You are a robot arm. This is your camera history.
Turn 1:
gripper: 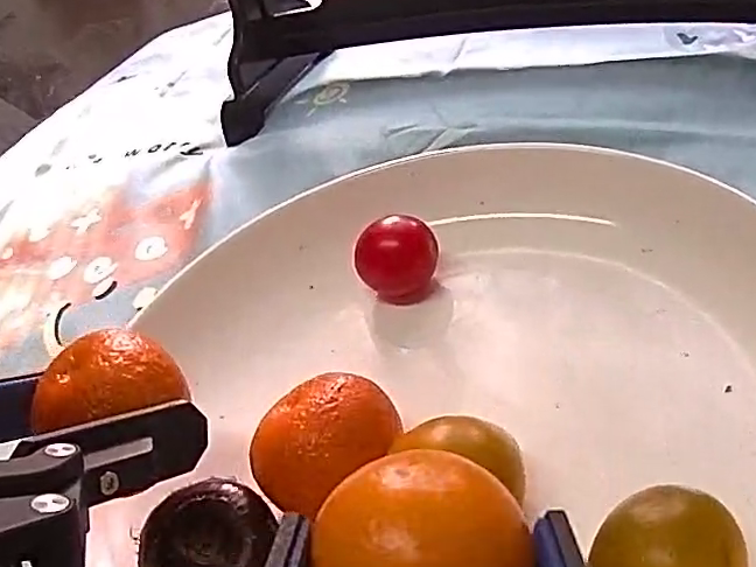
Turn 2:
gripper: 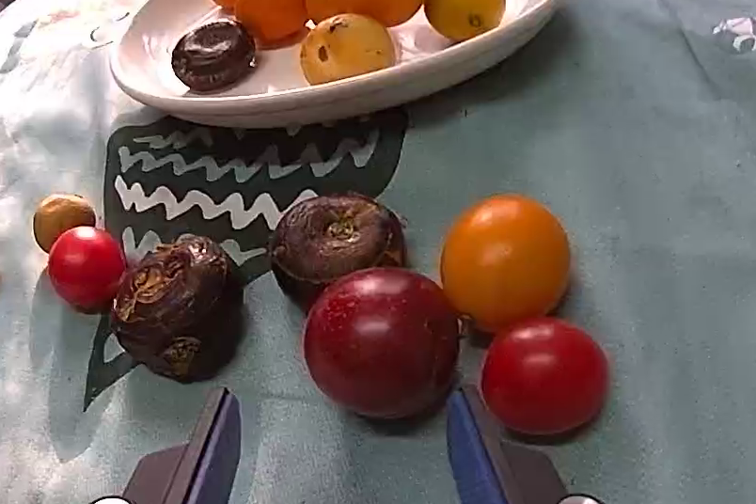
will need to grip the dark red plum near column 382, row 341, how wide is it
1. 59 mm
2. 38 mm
2
